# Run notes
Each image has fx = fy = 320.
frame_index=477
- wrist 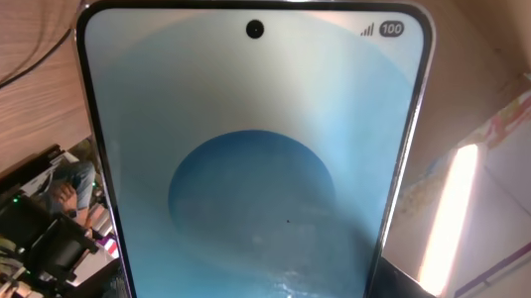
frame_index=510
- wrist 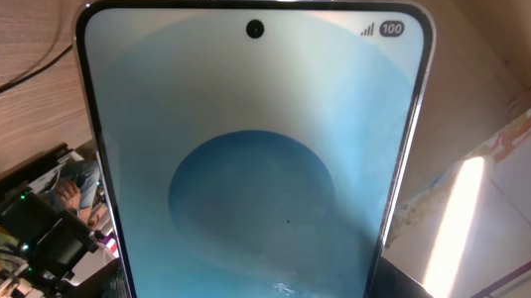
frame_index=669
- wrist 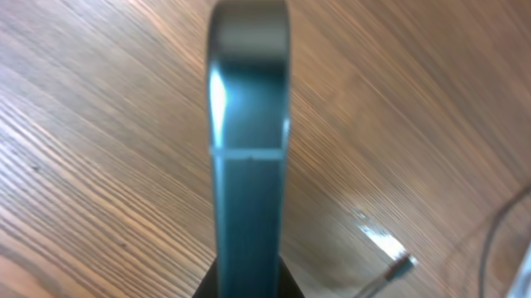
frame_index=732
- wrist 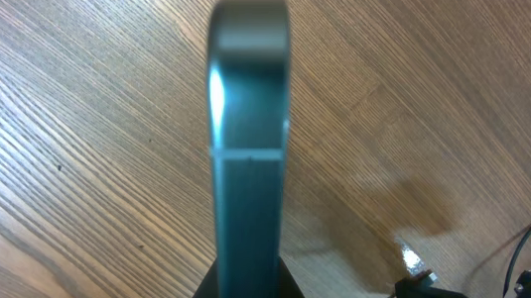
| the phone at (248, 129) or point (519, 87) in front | The phone at (248, 129). |
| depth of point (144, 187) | 291 millimeters. |
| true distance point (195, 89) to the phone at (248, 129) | 248 millimeters. |
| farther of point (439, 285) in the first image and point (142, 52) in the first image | Point (439, 285) in the first image. |
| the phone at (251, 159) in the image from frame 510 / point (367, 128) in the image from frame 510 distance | 26 millimeters. |
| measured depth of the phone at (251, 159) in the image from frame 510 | 73 millimeters. |
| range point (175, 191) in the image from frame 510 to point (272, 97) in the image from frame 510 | 31 millimeters. |
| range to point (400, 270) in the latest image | 352 millimeters. |
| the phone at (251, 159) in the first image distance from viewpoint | 72 millimeters. |
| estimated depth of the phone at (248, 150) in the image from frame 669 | 43 millimeters. |
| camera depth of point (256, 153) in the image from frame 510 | 72 millimeters. |
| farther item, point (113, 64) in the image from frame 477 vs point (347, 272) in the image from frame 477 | Point (347, 272) in the image from frame 477. |
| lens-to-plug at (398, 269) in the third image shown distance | 369 millimeters. |
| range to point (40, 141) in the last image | 269 millimeters. |
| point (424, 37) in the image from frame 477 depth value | 63 millimeters. |
